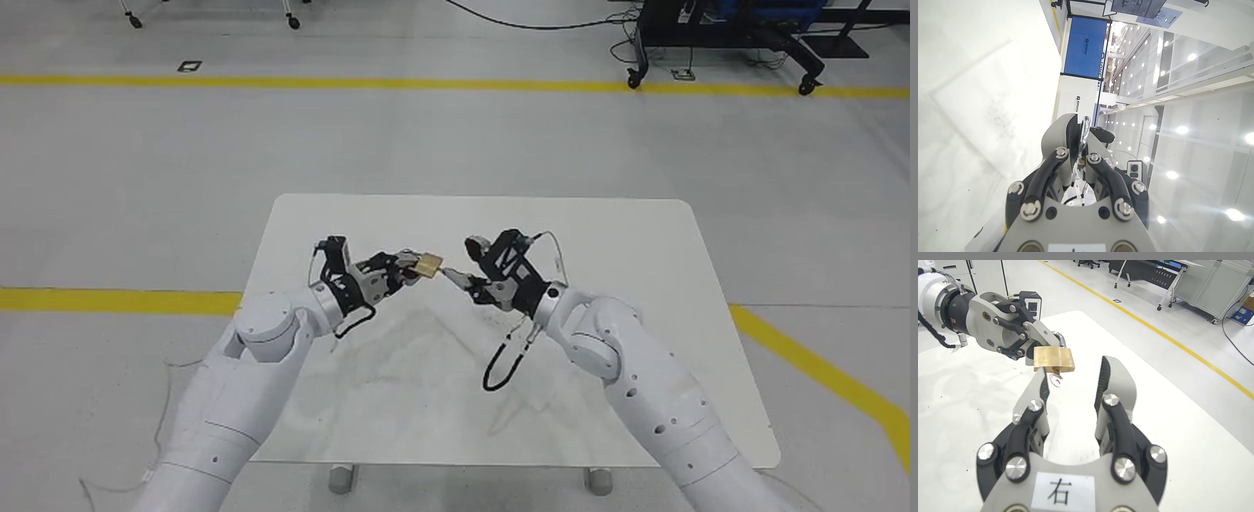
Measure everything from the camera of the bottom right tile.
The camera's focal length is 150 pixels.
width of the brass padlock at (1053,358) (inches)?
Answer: approx. 1.3 inches
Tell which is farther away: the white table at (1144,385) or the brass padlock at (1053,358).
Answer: the white table
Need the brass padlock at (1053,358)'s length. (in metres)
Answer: approx. 0.048 metres
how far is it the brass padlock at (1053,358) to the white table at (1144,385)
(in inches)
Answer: approx. 12.3 inches
